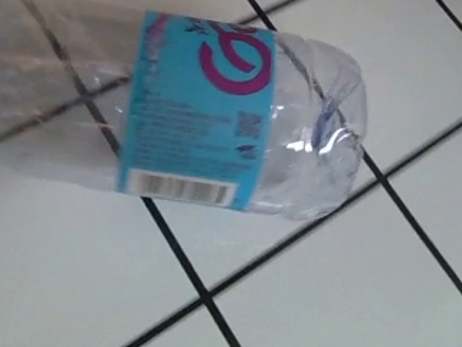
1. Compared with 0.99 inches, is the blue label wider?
Yep.
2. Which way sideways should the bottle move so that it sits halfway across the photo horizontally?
Right.
